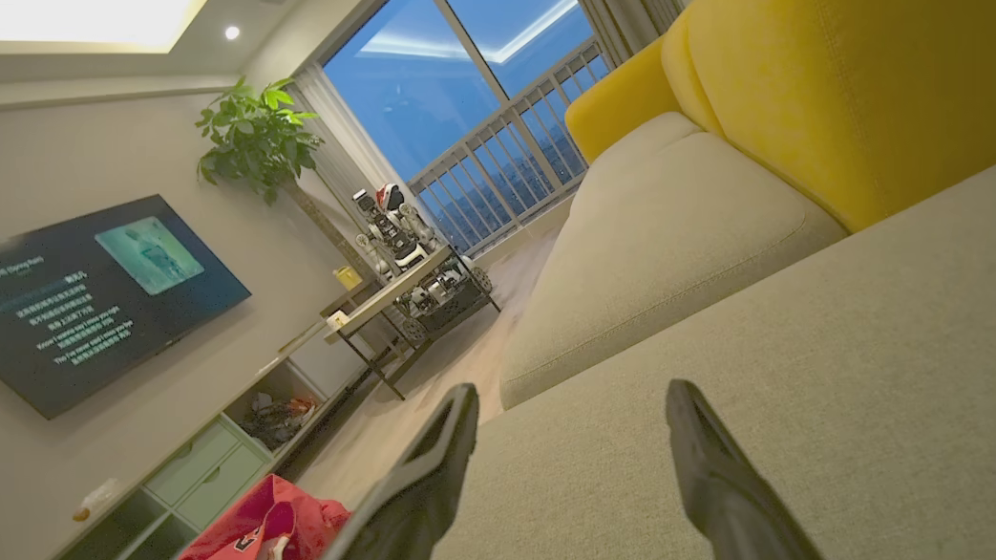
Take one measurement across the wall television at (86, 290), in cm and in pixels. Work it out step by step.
True size ≈ 72.2 cm
Endpoints: (47, 226), (134, 368)
Apparent size = sqrt((134 - 47)^2 + (368 - 226)^2) = 167 px
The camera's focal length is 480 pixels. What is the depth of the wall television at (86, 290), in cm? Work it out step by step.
Distance = focal length * true size / apparent size = 480 * 72.2 / 167 = 207.5 cm
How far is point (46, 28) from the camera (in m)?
2.044
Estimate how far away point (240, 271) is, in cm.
273.4
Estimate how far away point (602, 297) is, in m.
0.709
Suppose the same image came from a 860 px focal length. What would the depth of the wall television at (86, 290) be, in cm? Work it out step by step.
Distance = focal length * true size / apparent size = 860 * 72.2 / 167 = 371.8 cm
